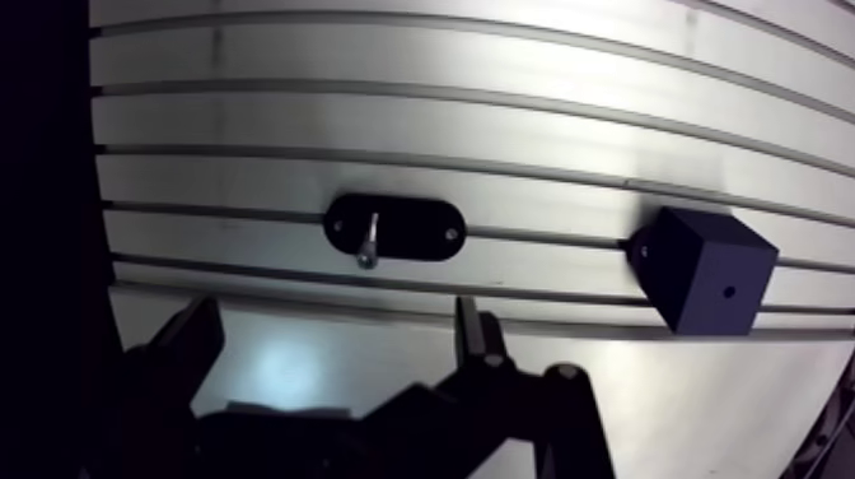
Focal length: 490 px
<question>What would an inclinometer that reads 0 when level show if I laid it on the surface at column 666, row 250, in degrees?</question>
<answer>83</answer>
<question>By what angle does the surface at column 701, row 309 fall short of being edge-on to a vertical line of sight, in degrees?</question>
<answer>88</answer>
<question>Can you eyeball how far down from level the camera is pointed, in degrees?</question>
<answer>69</answer>
